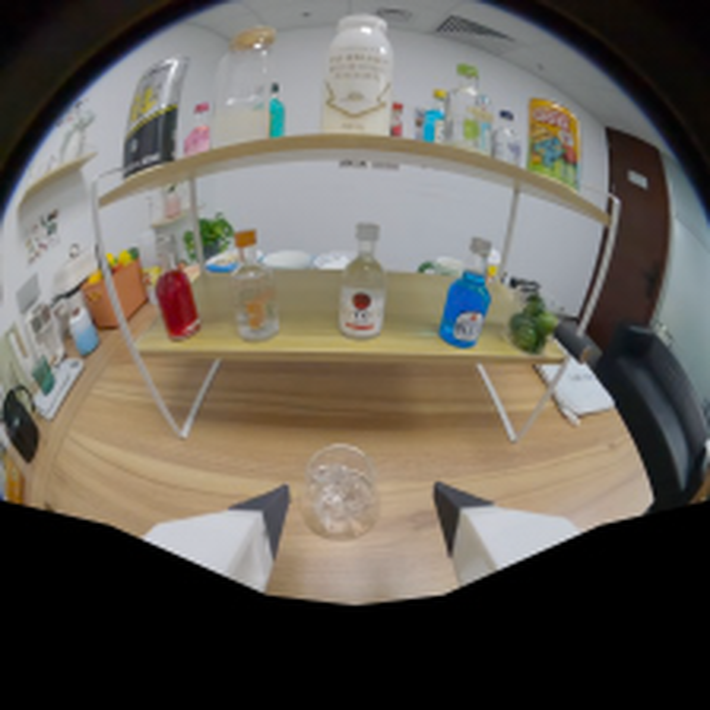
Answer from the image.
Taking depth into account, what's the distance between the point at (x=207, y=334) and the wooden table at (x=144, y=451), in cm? 22.8
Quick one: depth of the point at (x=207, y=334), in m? 0.249
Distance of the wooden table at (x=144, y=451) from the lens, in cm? 29.4
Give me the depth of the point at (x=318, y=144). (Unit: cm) 13.2
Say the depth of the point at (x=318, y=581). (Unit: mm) 204
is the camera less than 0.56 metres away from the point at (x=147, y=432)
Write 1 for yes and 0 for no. 1
